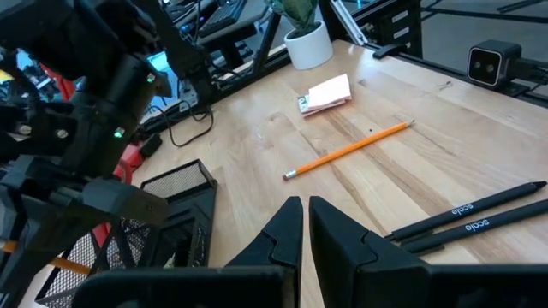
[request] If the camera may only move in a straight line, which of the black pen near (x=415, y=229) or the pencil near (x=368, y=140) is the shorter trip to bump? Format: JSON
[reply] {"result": "the black pen"}
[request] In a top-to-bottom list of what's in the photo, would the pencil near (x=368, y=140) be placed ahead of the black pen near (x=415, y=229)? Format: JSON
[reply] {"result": "yes"}
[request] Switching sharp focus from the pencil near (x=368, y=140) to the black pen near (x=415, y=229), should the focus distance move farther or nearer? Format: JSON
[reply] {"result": "nearer"}
